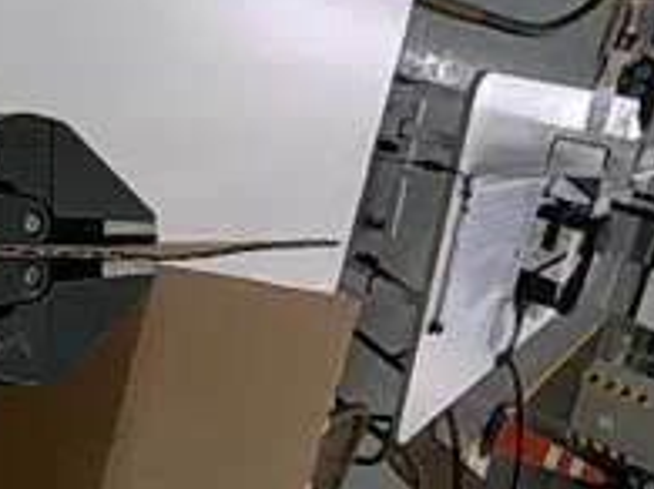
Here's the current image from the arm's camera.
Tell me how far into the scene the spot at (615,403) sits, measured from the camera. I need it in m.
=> approx. 7.445 m
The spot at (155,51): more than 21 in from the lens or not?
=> no
